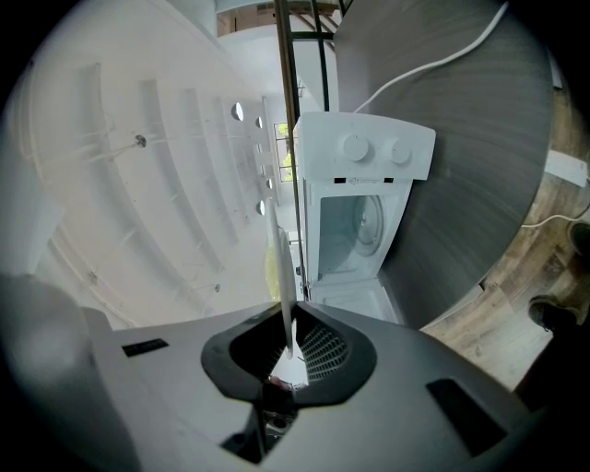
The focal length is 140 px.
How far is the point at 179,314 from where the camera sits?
7.452 feet

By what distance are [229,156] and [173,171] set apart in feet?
9.393

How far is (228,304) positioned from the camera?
3549 millimetres

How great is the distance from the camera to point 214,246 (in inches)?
162.04

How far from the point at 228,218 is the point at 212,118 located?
3685 millimetres

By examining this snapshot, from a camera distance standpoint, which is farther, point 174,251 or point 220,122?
point 220,122

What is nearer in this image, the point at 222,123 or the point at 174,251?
the point at 174,251

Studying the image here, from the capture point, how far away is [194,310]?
9.037 feet

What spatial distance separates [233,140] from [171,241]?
15.652 ft

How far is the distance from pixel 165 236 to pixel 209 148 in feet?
10.245

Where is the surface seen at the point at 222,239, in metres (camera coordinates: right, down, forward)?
(-2.556, 0.166, 4.660)

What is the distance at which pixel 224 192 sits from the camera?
15.211ft

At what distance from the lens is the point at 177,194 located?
2.747m

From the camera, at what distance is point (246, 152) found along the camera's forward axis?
583.1cm

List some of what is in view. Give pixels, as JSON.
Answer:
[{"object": "glass turntable", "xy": [370, 220]}]

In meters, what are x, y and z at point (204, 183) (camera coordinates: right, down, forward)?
(-2.778, -1.567, 3.734)

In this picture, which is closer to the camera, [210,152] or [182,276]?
[182,276]

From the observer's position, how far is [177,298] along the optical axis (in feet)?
7.723
